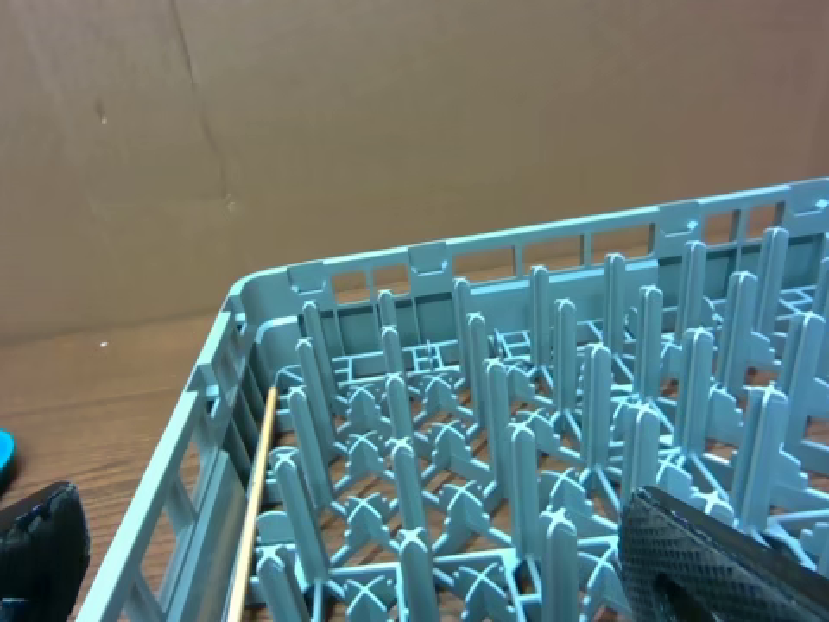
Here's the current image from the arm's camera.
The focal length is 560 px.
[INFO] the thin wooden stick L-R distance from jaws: left: 5.7 cm
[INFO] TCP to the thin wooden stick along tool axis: 14.5 cm
